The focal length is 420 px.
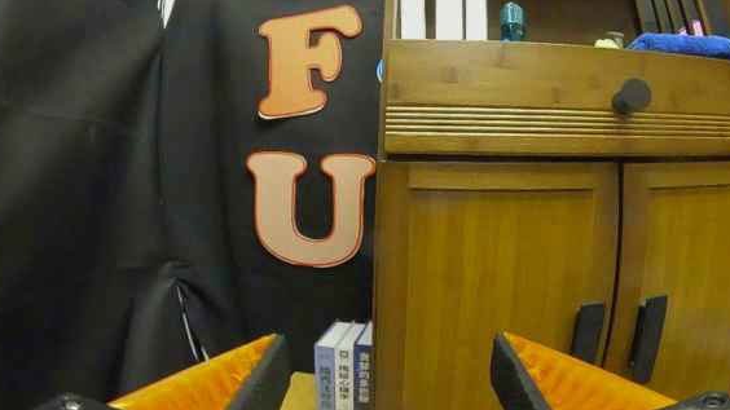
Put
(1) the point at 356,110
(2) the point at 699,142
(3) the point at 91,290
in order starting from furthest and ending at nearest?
(1) the point at 356,110, (3) the point at 91,290, (2) the point at 699,142

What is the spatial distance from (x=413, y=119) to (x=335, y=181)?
1.888 ft

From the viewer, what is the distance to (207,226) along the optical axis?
1.040 metres

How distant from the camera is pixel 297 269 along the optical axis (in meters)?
1.056

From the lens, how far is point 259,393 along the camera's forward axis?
0.124 meters

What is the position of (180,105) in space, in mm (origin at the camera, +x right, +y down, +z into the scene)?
(-492, -279, 987)

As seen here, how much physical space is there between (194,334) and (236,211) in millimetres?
420

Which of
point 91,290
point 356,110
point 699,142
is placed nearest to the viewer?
point 699,142

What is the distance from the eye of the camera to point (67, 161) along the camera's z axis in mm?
670

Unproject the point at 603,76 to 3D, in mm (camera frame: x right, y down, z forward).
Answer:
(283, -163, 409)

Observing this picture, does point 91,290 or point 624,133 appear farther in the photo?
point 91,290

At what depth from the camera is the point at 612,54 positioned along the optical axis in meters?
0.405

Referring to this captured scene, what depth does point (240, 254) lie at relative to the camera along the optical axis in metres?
1.072

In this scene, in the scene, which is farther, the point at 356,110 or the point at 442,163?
the point at 356,110

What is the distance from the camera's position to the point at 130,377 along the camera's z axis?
2.643 ft

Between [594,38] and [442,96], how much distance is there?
0.621 metres

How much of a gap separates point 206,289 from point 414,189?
820 millimetres

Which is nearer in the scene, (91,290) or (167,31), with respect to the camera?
(91,290)

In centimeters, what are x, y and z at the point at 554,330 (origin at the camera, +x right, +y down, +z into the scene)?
(22.0, 18.0, 44.2)

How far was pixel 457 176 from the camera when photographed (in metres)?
0.440

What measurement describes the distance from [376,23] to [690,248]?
907 millimetres

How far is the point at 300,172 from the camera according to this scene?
1.012 meters

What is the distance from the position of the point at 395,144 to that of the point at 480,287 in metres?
0.207
